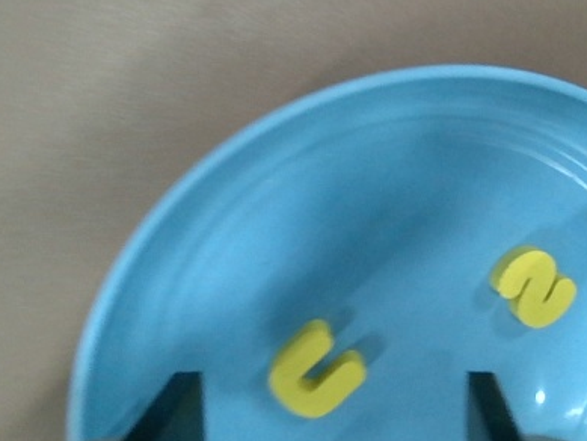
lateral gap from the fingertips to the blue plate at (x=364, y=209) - right: 0.3 inches
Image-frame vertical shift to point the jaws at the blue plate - up
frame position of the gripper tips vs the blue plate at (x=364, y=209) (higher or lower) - lower
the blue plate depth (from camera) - 6.7 inches
